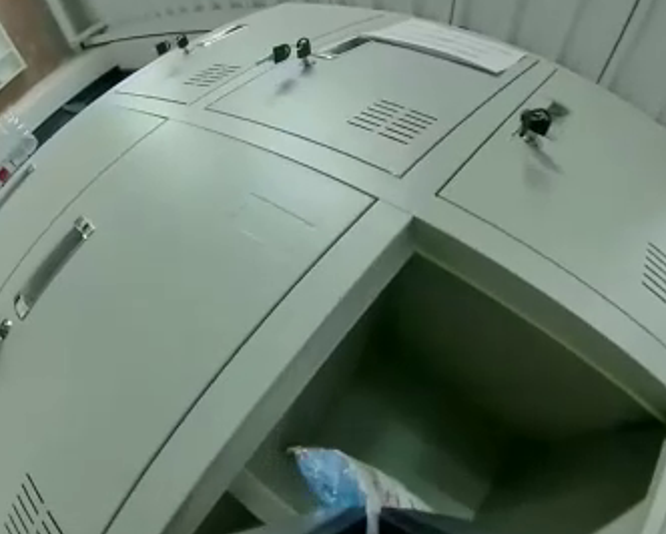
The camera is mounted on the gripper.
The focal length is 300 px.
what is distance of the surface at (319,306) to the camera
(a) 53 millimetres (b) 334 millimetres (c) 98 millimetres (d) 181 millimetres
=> d
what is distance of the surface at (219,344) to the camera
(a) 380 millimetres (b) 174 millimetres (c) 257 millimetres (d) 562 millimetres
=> b
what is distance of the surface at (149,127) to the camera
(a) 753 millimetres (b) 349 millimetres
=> b
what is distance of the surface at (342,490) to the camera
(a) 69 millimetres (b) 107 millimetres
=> b
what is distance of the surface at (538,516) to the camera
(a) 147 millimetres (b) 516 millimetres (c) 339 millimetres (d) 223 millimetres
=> d
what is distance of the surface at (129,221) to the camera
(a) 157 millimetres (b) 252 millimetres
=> b
